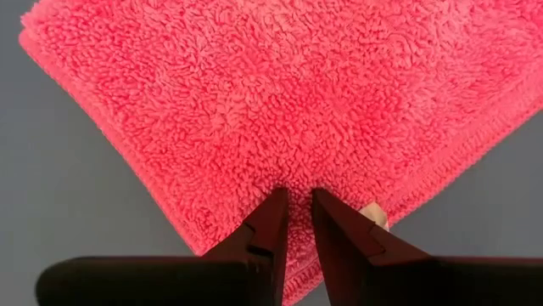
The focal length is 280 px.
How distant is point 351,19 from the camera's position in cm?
9.2

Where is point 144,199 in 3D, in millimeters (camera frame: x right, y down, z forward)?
(-44, 15, 94)

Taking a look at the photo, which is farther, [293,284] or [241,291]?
[293,284]

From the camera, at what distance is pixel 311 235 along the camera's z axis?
0.325ft

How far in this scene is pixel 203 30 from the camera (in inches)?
3.67

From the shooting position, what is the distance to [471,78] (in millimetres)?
93

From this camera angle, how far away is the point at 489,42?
0.091 metres

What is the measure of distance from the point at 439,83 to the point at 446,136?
0.018m

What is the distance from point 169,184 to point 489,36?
120 millimetres

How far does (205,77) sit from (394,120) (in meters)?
0.068

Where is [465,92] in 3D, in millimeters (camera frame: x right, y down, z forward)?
(66, -21, 94)

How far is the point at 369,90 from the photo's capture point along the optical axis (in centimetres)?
9.5

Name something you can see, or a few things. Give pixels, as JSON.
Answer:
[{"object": "small white tag", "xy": [373, 213]}]

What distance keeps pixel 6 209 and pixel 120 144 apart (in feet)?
0.155

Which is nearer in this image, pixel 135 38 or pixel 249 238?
pixel 249 238

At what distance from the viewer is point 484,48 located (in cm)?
9.1

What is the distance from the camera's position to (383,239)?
0.215 ft

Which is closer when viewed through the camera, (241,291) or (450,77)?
(241,291)
